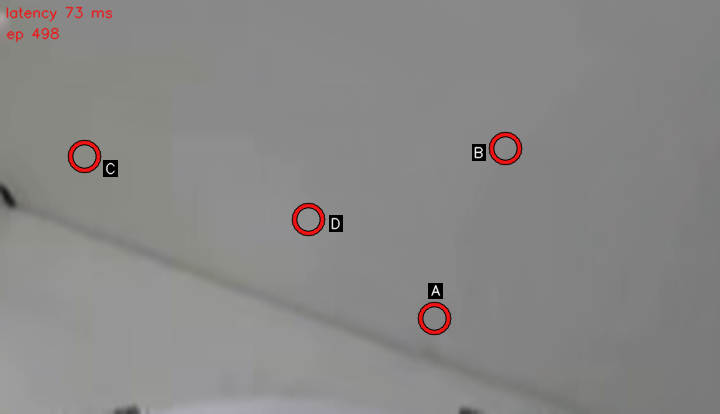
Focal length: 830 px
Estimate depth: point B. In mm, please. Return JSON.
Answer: {"value_mm": 579}
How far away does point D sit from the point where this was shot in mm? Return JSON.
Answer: {"value_mm": 619}
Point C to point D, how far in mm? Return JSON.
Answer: {"value_mm": 191}
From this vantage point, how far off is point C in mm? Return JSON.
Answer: {"value_mm": 650}
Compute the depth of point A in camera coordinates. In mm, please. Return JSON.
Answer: {"value_mm": 613}
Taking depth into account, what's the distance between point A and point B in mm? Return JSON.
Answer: {"value_mm": 133}
